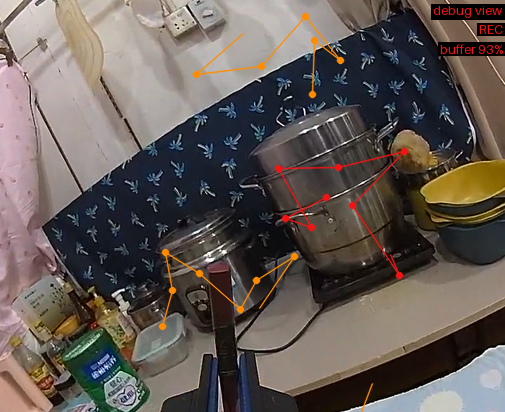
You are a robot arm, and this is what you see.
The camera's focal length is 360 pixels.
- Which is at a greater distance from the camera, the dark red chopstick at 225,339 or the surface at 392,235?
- the surface at 392,235
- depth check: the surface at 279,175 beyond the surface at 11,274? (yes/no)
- no
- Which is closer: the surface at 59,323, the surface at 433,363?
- the surface at 433,363
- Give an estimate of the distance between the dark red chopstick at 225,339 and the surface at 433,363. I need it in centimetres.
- 69.9 centimeters
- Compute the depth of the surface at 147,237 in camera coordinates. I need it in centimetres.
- 115.9 centimeters
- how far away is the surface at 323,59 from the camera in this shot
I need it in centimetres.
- 99.0 centimeters
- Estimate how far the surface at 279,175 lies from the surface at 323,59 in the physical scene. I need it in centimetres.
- 47.6 centimeters
